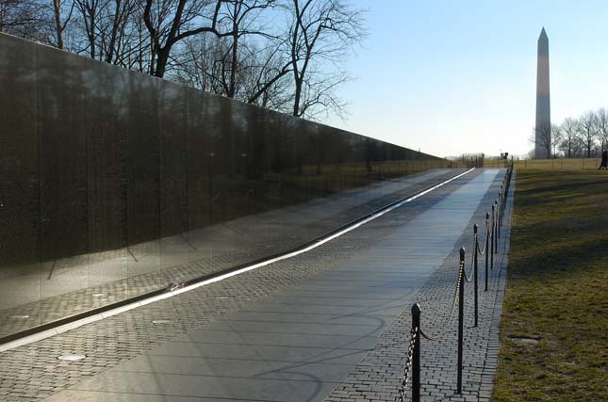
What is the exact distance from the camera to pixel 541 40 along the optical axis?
77.5 meters

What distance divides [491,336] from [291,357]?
7.35ft

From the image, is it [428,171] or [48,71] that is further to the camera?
[428,171]

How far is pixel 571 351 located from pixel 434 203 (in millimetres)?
22683

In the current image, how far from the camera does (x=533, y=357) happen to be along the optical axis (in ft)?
22.5

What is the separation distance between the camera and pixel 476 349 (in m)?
7.21

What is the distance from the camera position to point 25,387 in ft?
20.1

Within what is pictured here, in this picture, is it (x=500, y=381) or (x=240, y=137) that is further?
(x=240, y=137)

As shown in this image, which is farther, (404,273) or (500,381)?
(404,273)

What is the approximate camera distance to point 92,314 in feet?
30.3

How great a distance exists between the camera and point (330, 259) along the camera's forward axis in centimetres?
1461

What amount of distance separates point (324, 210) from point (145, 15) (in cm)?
1148

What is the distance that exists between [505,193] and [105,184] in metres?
22.9

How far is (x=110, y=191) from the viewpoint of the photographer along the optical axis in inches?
385

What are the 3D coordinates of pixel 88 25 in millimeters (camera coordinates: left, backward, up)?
(9217, -30859, 7486)

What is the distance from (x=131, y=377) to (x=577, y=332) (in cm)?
476

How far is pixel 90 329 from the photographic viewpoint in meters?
8.40

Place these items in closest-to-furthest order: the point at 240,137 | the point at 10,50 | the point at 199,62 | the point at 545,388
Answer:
the point at 545,388, the point at 10,50, the point at 240,137, the point at 199,62

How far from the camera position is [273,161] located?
16109 mm

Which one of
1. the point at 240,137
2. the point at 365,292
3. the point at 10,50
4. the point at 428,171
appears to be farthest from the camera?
the point at 428,171

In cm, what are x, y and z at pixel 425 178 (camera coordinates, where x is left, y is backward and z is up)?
(-793, -4712, 148)

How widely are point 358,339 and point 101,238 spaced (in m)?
3.87

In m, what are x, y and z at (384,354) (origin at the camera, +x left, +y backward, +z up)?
(-0.79, -7.11, -1.51)
